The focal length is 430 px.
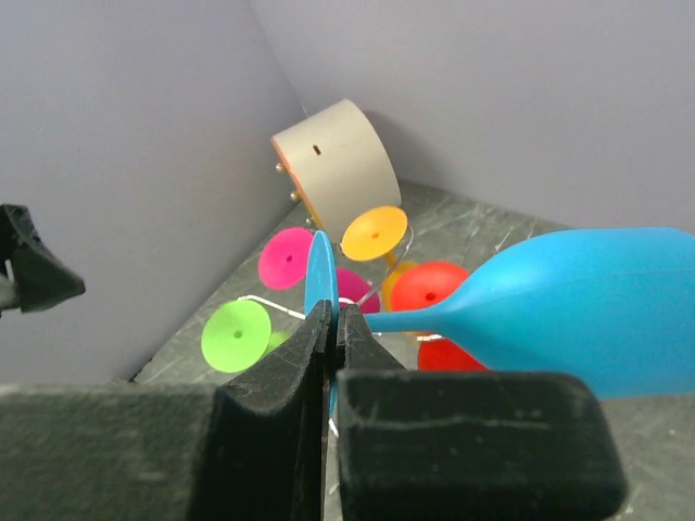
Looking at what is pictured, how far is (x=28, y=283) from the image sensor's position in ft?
1.166

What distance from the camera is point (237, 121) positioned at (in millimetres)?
911

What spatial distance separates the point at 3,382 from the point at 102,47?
605mm

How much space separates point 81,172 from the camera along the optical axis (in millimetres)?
728

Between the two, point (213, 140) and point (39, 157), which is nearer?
point (39, 157)

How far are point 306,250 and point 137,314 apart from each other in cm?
59.8

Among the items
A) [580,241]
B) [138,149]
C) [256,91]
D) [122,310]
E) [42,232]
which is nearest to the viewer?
[580,241]

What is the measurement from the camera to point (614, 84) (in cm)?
52.4

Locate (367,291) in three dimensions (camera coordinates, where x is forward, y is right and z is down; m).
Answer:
(0.549, 0.015, 0.043)

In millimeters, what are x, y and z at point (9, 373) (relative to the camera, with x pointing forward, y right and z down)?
(749, -614, 206)

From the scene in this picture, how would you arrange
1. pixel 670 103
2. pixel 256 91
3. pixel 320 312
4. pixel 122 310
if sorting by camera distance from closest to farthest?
1. pixel 320 312
2. pixel 670 103
3. pixel 122 310
4. pixel 256 91

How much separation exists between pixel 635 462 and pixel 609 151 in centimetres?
41.5

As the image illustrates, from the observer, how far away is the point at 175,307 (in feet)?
3.112

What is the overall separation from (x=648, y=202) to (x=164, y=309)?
0.927 metres

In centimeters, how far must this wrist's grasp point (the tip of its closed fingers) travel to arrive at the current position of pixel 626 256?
12.0

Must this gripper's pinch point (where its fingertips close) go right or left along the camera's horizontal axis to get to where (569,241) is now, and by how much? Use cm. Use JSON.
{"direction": "right", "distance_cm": 9.8}

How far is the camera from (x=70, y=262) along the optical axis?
76.2 cm

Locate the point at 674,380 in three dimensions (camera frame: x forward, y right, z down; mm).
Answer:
(173, 131, 50)

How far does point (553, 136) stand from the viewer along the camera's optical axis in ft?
2.109

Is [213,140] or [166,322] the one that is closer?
[213,140]

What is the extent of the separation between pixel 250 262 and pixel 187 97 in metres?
0.375

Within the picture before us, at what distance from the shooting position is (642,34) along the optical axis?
0.462 meters

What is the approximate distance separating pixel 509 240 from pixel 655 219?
0.754ft

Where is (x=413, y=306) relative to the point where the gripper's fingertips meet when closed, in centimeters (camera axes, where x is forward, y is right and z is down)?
(22.8, 5.4, 2.7)

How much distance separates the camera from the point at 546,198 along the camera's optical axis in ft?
2.478

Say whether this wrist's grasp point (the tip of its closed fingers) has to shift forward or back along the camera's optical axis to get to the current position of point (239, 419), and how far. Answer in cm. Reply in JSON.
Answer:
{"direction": "back", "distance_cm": 11.2}

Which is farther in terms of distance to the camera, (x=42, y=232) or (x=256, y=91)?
(x=256, y=91)
